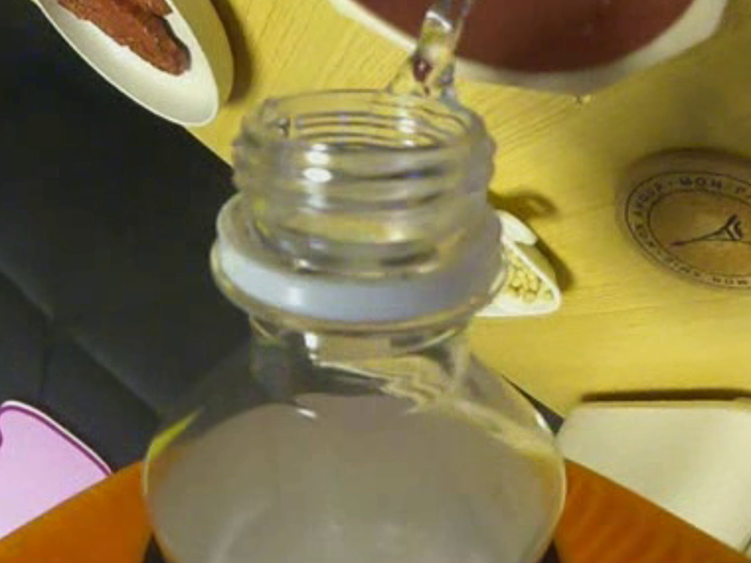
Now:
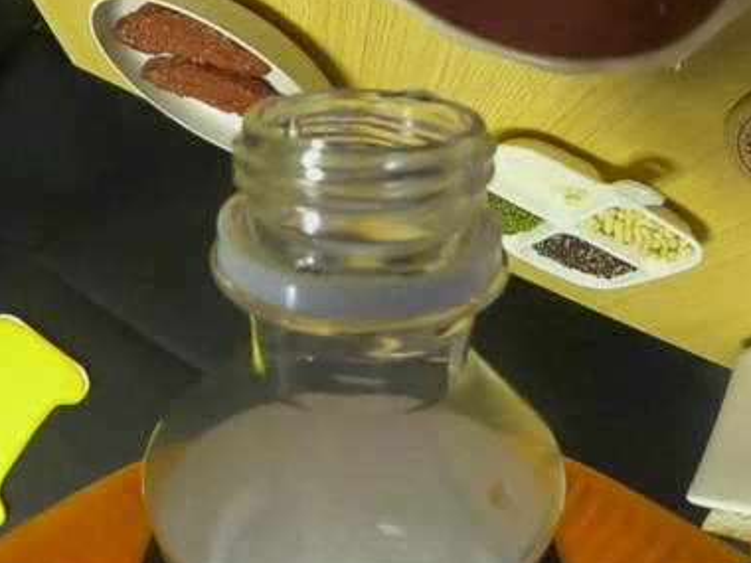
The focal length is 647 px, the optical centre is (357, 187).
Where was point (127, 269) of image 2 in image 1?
out of view
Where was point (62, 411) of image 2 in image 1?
out of view
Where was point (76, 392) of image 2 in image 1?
out of view
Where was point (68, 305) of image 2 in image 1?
out of view
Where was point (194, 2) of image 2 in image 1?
out of view
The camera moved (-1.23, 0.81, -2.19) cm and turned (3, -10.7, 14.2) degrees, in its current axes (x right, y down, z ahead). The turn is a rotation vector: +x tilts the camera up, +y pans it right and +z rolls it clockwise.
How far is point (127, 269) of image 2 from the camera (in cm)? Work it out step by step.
Match in image 1: out of view, so can't triangulate
Depth by eye ≈ 71.2 cm
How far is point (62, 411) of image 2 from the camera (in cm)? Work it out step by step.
Match in image 1: out of view, so can't triangulate
Depth by eye ≈ 64.2 cm
